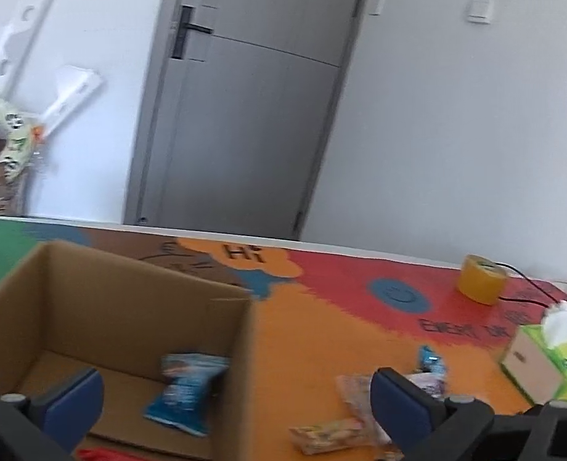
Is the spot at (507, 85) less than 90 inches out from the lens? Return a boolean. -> True
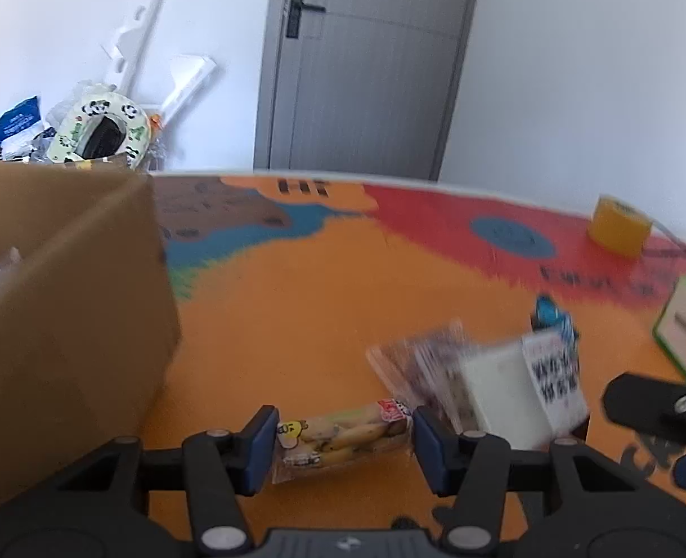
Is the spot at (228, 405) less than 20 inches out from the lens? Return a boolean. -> True
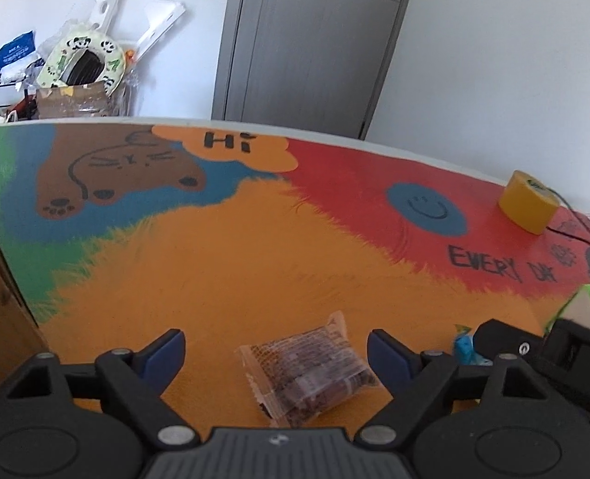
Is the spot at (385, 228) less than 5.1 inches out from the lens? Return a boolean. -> False
